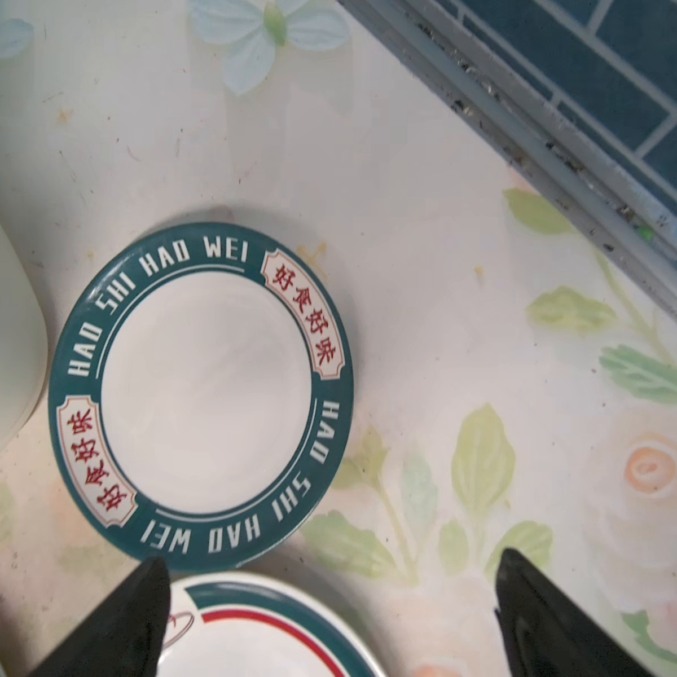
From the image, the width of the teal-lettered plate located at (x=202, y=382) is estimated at one hundred eighty-one millimetres.
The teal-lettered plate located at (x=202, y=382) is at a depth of two hundred thirty-three millimetres.
